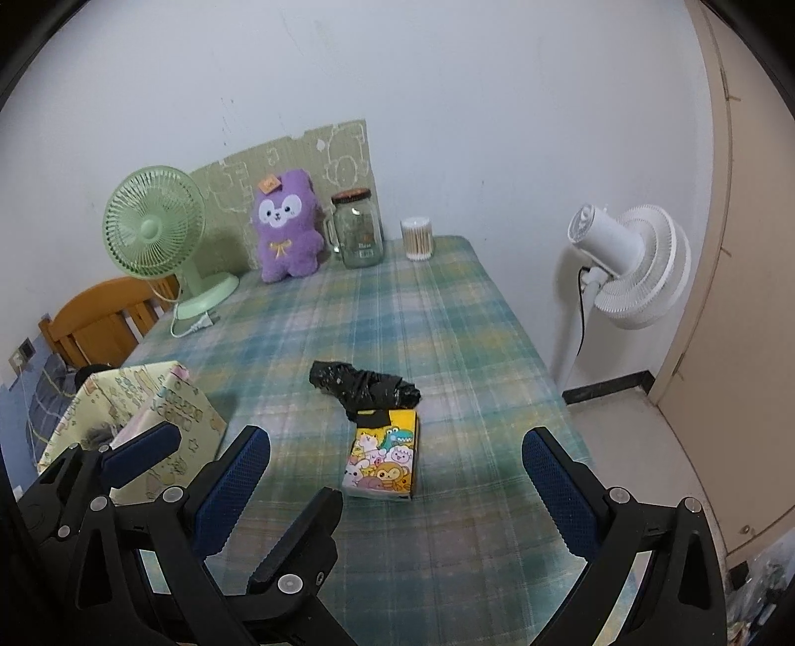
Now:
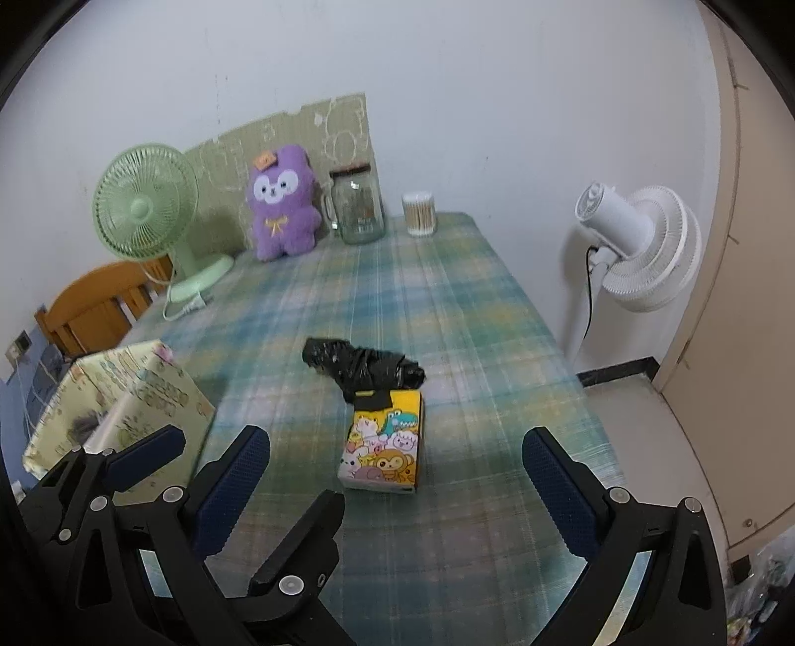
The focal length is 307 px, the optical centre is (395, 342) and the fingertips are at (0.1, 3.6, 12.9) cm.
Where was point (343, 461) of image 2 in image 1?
[346, 473]
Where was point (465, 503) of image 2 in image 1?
[456, 509]
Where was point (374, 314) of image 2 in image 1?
[374, 338]
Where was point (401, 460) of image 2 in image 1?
[398, 472]
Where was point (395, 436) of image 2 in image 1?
[393, 450]
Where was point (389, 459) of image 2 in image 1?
[388, 470]
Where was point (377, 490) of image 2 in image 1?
[377, 498]
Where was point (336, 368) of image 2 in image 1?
[340, 389]
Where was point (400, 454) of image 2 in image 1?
[397, 466]
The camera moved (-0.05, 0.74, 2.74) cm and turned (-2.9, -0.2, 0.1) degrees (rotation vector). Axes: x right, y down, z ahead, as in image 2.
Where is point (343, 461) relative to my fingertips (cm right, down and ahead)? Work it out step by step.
Same point in image 1: (346, 473)
Lens distortion: small
Corrected for the turn = (346, 473) rotated by (2.9, 0.2, -0.1) degrees = (348, 455)
Disparity in y = 455 - 461 = -6 px, too small to triangulate
Depth ≈ 19.2 cm
Right of the camera ≈ -3.5 cm
Down from the camera ≈ 8.0 cm
From the fingertips = (right, down, depth) - fingertips = (-3.5, 8.0, 19.2) - (0.1, 3.6, 12.9) = (-3.6, 4.4, 6.3) cm
Would the fingertips close on that exact spot? no
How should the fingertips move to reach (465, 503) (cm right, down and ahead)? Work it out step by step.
Same point in image 1: (456, 509)
Lens distortion: too large to triangulate
Depth ≈ 17.9 cm
Right of the camera ≈ 4.7 cm
Down from the camera ≈ 10.6 cm
From the fingertips = (right, down, depth) - fingertips = (4.7, 10.6, 17.9) - (0.1, 3.6, 12.9) = (4.6, 7.0, 5.0) cm
Would the fingertips close on that exact spot? no
